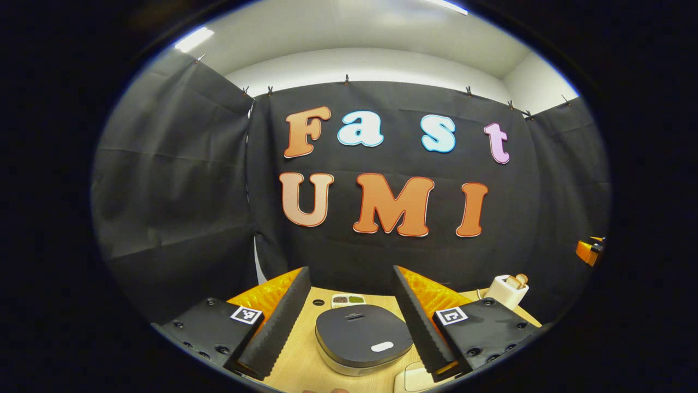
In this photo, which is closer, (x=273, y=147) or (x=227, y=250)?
(x=227, y=250)

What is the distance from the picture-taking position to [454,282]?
0.722 meters

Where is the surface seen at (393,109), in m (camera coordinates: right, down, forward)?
(0.232, -0.536, 0.785)

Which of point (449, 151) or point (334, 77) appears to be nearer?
point (449, 151)

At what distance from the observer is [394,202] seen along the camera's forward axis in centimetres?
77.8

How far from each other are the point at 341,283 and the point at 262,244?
54.9 cm

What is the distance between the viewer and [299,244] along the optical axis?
2.997 ft

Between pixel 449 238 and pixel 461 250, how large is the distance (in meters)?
0.111

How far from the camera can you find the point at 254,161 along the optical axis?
3.027 feet

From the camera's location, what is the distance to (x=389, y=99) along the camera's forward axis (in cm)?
78.7

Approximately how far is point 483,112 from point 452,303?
1.169 metres

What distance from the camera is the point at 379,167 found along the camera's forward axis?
796 millimetres

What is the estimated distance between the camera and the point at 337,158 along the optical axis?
2.726 ft

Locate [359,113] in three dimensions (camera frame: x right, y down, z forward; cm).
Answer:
(5.4, -51.3, 81.5)

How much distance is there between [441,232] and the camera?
2.450 ft

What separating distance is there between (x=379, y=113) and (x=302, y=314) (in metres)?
1.143

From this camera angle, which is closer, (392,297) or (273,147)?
(392,297)

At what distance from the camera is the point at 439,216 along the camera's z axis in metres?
0.748

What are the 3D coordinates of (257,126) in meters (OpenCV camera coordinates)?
(-0.596, -0.529, 0.921)

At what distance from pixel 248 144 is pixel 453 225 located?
1.283 meters

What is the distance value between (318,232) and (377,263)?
1.152 ft
